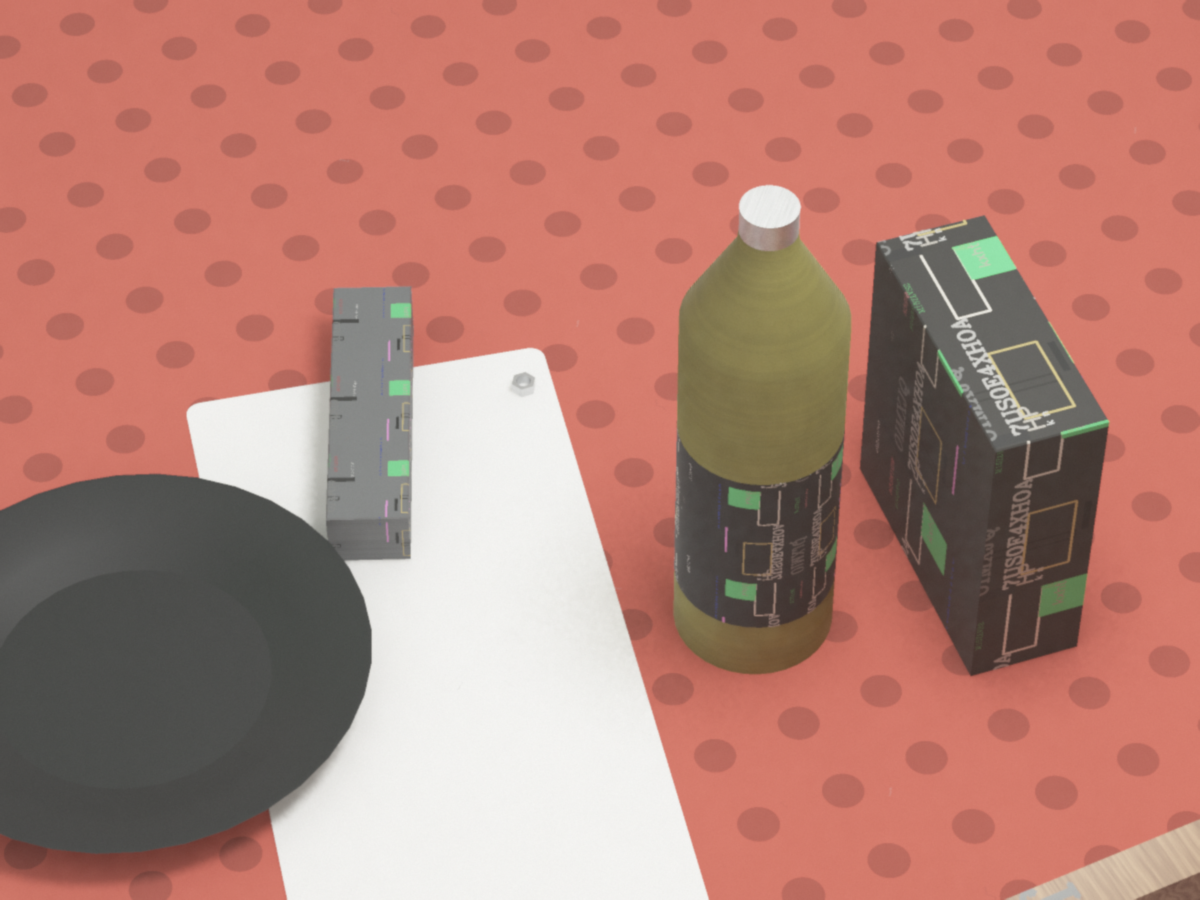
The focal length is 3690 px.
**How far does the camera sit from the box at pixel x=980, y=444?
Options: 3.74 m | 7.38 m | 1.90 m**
1.90 m

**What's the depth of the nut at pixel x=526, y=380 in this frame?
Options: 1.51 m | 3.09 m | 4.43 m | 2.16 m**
2.16 m

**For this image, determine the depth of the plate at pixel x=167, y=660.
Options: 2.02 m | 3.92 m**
2.02 m

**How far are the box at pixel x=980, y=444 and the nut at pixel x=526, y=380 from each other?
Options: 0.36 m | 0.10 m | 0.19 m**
0.36 m

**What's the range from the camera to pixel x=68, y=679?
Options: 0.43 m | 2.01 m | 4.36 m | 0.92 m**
2.01 m

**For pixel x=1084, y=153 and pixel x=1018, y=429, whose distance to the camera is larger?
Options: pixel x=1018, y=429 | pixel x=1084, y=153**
pixel x=1084, y=153

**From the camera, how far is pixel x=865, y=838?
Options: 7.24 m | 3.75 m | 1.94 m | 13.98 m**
1.94 m

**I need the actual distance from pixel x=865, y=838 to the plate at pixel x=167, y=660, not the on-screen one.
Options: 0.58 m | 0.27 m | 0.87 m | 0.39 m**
0.39 m

